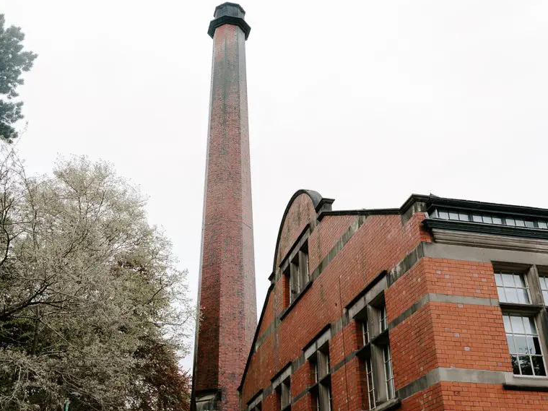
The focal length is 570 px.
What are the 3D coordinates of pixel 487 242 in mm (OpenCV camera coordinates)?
(3521, 607, 9658)

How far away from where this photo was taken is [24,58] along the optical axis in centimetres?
1930

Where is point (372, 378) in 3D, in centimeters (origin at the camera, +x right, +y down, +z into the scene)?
(182, 321, 1076)

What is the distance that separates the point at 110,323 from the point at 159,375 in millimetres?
15186

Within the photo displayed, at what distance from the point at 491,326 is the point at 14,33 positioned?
17.9 metres

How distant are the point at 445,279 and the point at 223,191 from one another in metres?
21.1

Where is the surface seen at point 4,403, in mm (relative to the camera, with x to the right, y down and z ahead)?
(-6673, 4907, 13796)

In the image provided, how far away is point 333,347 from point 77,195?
13.6m

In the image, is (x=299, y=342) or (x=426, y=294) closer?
(x=426, y=294)

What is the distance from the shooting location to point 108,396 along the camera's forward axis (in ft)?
49.7

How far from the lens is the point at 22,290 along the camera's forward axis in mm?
12074

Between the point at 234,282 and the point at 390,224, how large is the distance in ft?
56.7

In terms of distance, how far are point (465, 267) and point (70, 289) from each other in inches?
327

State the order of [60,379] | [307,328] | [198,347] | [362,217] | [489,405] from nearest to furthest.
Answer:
[489,405]
[362,217]
[307,328]
[60,379]
[198,347]

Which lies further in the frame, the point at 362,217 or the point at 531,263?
the point at 362,217

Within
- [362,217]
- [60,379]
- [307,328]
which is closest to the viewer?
[362,217]

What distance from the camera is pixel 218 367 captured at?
24604 mm

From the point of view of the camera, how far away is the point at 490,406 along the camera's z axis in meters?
8.33

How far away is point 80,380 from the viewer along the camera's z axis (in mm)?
14136

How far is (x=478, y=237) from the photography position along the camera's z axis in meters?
9.62

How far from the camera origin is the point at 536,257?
32.4 feet

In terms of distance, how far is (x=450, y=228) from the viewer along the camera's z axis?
9554 millimetres

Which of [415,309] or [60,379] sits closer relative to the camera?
[415,309]
